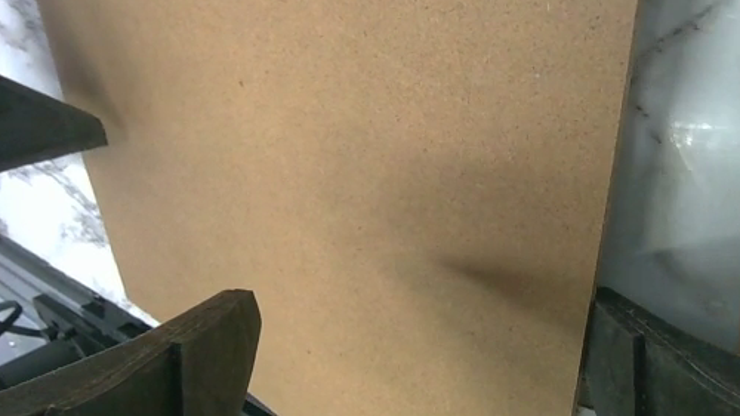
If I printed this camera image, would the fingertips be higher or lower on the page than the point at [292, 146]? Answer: lower
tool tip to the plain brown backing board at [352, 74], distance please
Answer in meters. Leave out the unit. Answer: 0.068
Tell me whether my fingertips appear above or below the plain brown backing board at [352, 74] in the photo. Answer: below
